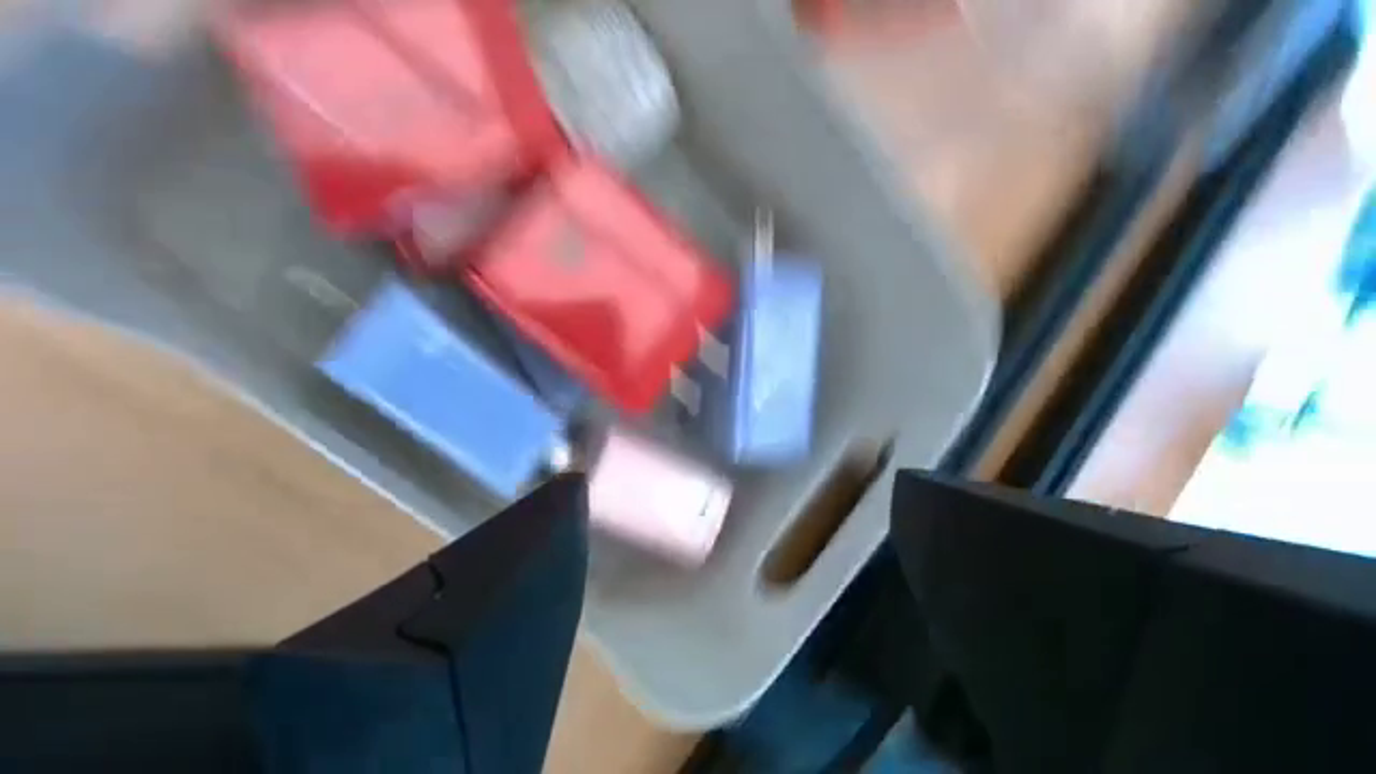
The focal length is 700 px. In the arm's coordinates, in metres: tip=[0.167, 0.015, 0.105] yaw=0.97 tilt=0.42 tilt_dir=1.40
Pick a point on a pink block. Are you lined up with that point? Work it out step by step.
Pink block: at (654, 499)
Spot straight below the gripper: (618, 408)
Offset right in the picture: about 0.013 m
Offset up in the picture: about -0.030 m
Picture right, in the arm's axes = (cos(yaw), sin(yaw)) = (cos(0.97), sin(0.97)) = (0.565, 0.825)
Picture up, in the arm's axes = (-sin(yaw), cos(yaw)) = (-0.825, 0.565)
Move = offset right * picture right + offset up * picture up = 0.013 * (0.565, 0.825) + (-0.030) * (-0.825, 0.565) = (0.032, -0.006) m
Target = tip + move = (0.167, 0.015) + (0.032, -0.006) = (0.199, 0.009) m
Length of the move = sqrt(0.032^2 + (-0.006)^2) = 0.033 m
Lined up (within 0.02 m)? 0.033 >= 0.02, so no
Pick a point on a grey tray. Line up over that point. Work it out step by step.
Grey tray: at (904, 280)
Spot straight below the gripper: (618, 408)
Offset right in the picture: about 0.086 m
Offset up in the picture: about 0.031 m
Picture right, in the arm's axes = (cos(yaw), sin(yaw)) = (cos(0.97), sin(0.97)) = (0.565, 0.825)
Picture up, in the arm's axes = (-sin(yaw), cos(yaw)) = (-0.825, 0.565)
Move = offset right * picture right + offset up * picture up = 0.086 * (0.565, 0.825) + 0.031 * (-0.825, 0.565) = (0.023, 0.088) m
Target = tip + move = (0.167, 0.015) + (0.023, 0.088) = (0.190, 0.103) m
Length of the move = sqrt(0.023^2 + 0.088^2) = 0.091 m
Already lined up (within 0.02 m)? 0.091 >= 0.02, so no
